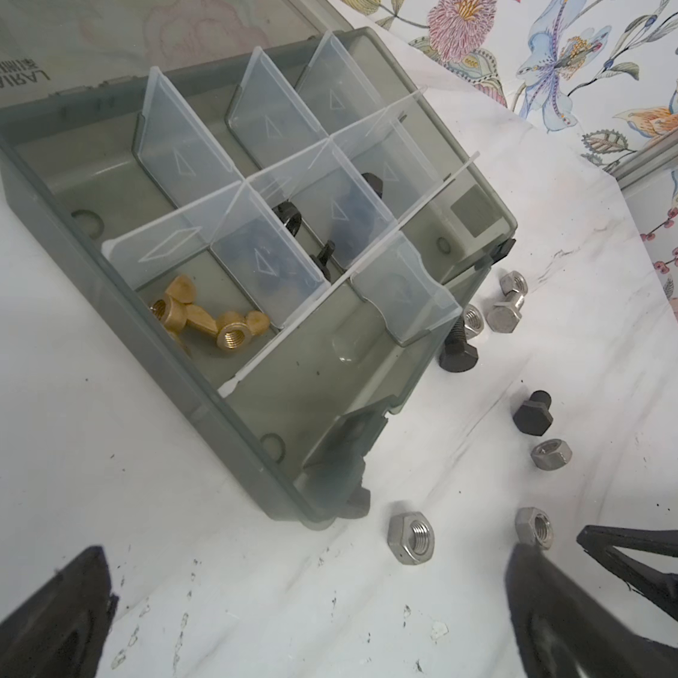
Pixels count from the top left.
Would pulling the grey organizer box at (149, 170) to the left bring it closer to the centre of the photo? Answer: No
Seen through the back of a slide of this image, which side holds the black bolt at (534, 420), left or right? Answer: Left
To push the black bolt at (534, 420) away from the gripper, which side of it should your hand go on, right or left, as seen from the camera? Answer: Left
